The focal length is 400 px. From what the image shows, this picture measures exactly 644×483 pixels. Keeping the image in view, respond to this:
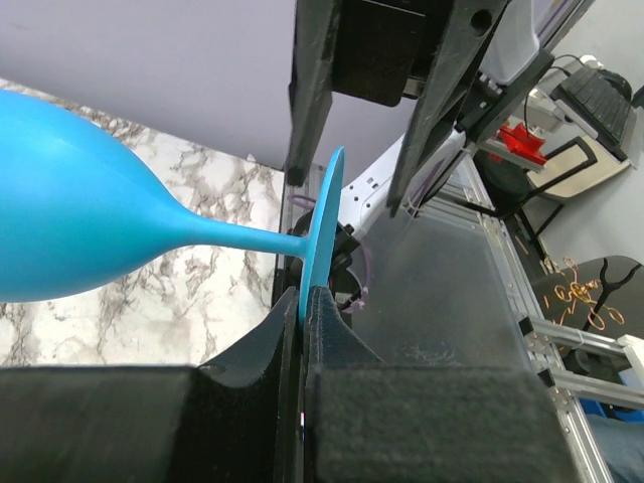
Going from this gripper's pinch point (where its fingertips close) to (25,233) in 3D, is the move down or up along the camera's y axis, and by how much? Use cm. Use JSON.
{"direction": "up", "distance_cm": 2.2}

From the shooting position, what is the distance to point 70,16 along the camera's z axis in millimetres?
614

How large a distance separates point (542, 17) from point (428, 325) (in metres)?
0.522

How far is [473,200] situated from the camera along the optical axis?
41.01 inches

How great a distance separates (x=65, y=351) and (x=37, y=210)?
0.394m

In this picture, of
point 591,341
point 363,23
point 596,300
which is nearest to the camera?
point 363,23

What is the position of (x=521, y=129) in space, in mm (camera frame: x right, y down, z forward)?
(658, -394, 1313)

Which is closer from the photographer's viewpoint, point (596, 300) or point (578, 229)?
point (596, 300)

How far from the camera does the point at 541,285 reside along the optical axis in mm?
1218

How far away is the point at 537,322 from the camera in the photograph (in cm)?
76.6

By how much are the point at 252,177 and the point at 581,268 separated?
97.9cm

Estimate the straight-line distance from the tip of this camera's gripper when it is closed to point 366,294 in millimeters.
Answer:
523

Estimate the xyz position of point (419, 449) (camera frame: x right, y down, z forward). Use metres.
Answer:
(0.007, 0.015, 0.029)

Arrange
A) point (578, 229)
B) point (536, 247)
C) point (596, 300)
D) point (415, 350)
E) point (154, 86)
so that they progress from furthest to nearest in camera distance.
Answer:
point (536, 247) → point (578, 229) → point (596, 300) → point (154, 86) → point (415, 350)

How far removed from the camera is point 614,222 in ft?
7.025

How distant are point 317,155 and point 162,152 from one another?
0.301 metres

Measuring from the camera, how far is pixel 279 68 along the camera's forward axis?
677 millimetres

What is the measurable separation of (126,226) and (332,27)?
0.113 meters

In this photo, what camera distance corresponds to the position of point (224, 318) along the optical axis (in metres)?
0.538

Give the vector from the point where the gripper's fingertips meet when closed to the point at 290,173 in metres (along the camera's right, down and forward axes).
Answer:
(-0.008, -0.049, 0.017)

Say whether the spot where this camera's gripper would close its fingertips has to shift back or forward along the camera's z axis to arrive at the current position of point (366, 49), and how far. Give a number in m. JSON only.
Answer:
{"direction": "forward", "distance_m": 0.047}

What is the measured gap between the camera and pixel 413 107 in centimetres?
71.8

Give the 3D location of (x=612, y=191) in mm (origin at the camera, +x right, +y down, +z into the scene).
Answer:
(1618, -311, 2201)

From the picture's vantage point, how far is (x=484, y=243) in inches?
36.61

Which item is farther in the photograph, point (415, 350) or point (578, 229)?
point (578, 229)

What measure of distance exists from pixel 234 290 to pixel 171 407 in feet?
1.825

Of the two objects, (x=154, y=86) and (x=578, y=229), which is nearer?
(x=154, y=86)
